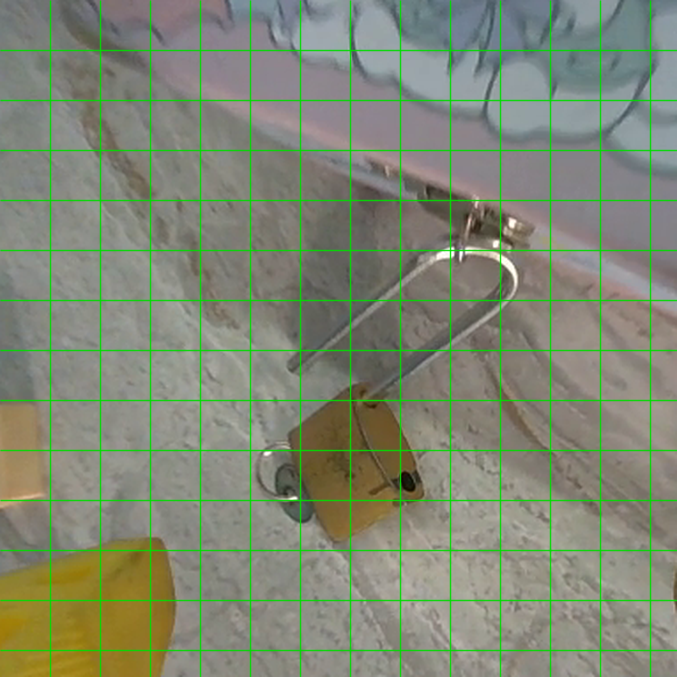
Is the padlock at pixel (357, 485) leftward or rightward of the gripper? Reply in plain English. My answer: left.
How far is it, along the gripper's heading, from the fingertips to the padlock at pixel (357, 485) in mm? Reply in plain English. Looks like 54 millimetres.
